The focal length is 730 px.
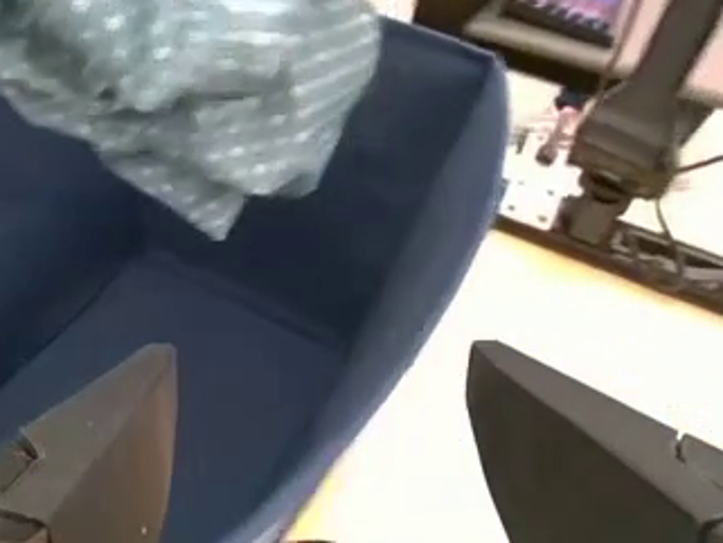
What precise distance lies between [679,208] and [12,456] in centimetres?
86.9

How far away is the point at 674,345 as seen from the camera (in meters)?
0.700

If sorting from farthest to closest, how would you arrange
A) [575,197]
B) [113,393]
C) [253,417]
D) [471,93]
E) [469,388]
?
1. [575,197]
2. [253,417]
3. [471,93]
4. [469,388]
5. [113,393]

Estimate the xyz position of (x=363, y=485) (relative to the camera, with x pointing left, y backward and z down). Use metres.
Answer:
(0.000, -0.507, 0.145)

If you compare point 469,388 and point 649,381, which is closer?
point 469,388

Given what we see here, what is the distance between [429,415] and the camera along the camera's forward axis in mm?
568

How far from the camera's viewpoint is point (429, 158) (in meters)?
0.479

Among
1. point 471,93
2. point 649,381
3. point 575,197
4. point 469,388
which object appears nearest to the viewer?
point 469,388

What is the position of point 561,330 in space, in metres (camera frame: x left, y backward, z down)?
(-0.173, -0.681, 0.051)

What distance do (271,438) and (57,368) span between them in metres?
0.164

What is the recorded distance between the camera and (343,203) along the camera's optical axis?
0.519m

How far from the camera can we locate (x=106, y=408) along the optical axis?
80 millimetres

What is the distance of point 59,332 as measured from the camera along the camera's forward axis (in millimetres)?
532

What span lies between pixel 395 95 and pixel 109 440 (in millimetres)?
418

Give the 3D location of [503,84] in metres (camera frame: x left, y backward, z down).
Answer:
(-0.076, -0.411, -0.103)

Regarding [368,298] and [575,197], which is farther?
[575,197]

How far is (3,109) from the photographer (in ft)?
1.375

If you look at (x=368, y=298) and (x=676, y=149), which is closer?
(x=368, y=298)

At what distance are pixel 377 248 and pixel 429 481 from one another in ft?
0.540

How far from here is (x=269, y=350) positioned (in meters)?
0.572

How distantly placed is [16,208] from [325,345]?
0.846 feet

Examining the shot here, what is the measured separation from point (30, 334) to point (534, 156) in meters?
0.597

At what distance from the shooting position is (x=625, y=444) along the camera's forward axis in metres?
0.077
